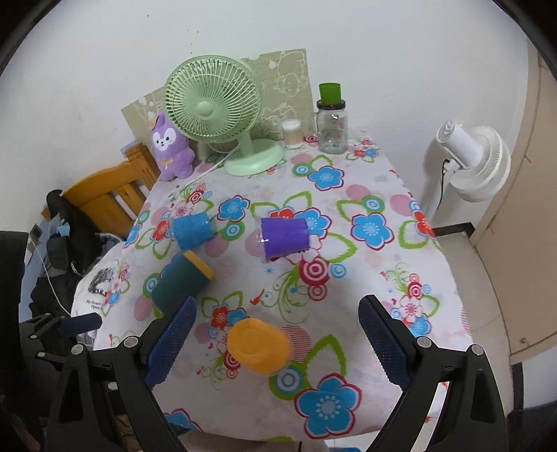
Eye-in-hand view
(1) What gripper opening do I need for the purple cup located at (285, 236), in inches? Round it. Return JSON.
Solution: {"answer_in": 3}
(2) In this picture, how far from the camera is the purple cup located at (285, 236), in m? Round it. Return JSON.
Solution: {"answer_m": 0.33}
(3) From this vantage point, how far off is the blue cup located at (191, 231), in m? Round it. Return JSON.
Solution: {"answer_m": 0.39}
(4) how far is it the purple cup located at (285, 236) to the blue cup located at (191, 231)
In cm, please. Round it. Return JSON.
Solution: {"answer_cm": 19}
